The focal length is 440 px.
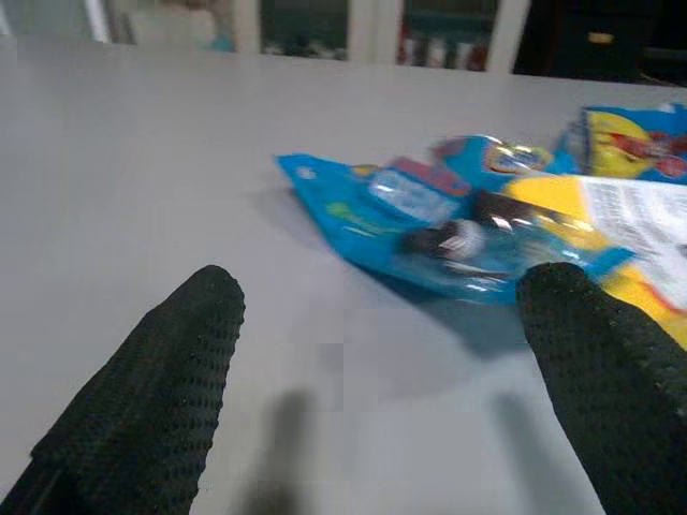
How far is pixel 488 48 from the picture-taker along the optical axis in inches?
43.38

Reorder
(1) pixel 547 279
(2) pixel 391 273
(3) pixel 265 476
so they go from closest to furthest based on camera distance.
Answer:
1. (1) pixel 547 279
2. (3) pixel 265 476
3. (2) pixel 391 273

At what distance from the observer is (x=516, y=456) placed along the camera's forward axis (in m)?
0.154

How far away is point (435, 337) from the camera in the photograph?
20.0 centimetres

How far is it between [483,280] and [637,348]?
0.126 meters

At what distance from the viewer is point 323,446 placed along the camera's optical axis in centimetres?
15.5

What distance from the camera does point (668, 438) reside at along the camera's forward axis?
5.9 centimetres

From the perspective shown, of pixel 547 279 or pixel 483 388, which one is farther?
pixel 483 388

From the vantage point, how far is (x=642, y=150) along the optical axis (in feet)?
1.071

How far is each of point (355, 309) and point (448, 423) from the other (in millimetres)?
70

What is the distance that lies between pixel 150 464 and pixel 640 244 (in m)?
0.235

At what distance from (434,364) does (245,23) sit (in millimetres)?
1125

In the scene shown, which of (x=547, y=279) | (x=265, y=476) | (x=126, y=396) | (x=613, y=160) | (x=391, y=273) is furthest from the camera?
(x=613, y=160)

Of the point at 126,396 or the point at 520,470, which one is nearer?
the point at 126,396

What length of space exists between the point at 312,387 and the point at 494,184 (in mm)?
164

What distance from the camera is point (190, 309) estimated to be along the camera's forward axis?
78mm

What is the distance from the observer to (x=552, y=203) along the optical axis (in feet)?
0.798

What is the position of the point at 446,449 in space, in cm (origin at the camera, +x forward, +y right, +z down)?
(15.6, 3.6, 6.8)

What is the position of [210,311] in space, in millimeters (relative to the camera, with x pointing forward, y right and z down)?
(81, -25, 10)

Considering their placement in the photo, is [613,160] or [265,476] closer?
[265,476]

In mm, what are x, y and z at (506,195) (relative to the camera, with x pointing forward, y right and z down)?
(246, 91, -36)

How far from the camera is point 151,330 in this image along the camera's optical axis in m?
0.072
